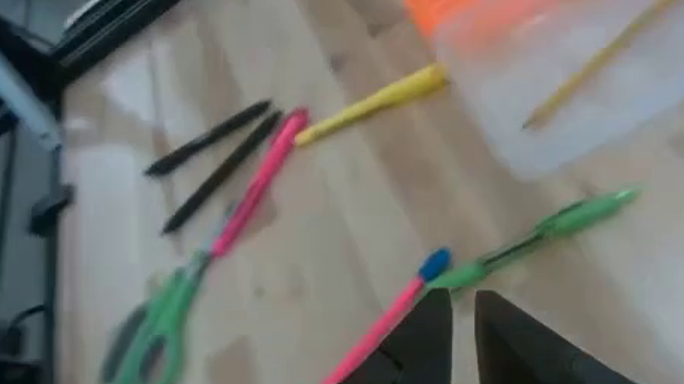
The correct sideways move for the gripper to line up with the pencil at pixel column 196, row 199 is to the left.
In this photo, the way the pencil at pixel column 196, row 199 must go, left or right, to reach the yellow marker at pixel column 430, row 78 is right.
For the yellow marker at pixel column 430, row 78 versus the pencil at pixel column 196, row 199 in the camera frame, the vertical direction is up.
